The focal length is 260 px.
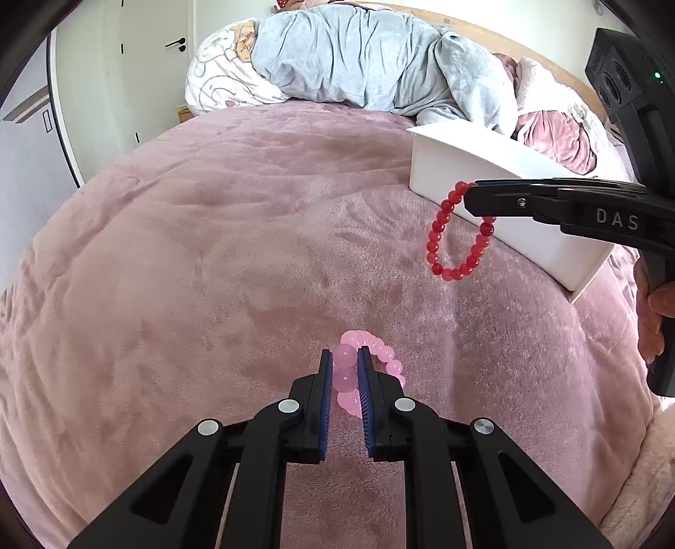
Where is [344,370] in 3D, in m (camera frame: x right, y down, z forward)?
(0.002, 0.038, 0.120)

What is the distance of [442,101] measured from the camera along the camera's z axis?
1.761ft

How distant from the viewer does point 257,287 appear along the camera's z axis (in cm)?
22.3

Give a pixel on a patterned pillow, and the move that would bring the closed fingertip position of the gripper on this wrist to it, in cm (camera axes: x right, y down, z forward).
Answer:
(220,85), offset (-37.6, -68.1, 42.1)

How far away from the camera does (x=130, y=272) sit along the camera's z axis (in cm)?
21.5

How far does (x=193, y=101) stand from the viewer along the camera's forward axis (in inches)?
22.97

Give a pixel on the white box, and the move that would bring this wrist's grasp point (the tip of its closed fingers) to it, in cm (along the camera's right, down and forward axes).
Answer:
(485, 173), offset (17.1, -17.2, 11.6)

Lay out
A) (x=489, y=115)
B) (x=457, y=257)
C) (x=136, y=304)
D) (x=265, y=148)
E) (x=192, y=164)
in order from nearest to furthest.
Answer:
(x=136, y=304) → (x=457, y=257) → (x=192, y=164) → (x=265, y=148) → (x=489, y=115)

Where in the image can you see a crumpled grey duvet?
(371,59)

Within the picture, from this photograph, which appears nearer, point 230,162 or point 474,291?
point 474,291

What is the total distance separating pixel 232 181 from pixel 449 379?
375mm

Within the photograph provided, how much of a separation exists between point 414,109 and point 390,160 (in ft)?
1.287

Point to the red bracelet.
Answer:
(439, 237)

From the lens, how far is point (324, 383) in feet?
0.314

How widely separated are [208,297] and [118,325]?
103 mm

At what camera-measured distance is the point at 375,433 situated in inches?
2.74

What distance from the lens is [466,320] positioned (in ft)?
0.695

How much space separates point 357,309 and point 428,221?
0.534 feet

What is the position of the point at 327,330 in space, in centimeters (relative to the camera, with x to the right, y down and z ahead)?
(-1.0, 3.1, 20.1)

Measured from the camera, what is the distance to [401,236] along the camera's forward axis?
0.280 m

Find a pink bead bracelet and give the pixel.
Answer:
(386,353)
